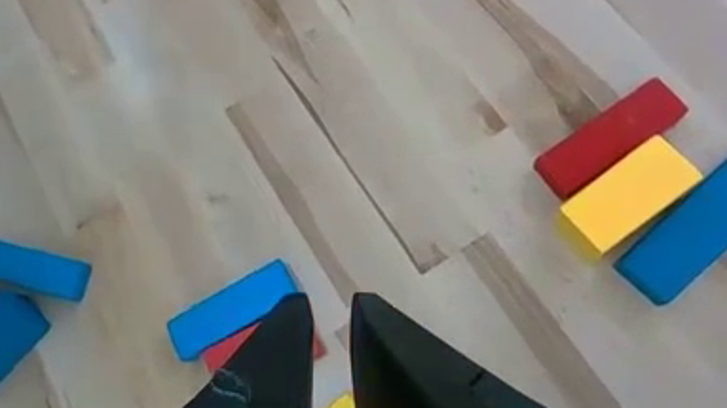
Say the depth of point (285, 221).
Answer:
36.2 centimeters
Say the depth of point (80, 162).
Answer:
39.1 centimeters
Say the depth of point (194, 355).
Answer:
33.2 centimeters
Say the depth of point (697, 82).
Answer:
35.5 centimeters
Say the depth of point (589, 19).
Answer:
37.4 centimeters
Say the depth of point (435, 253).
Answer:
34.7 centimeters
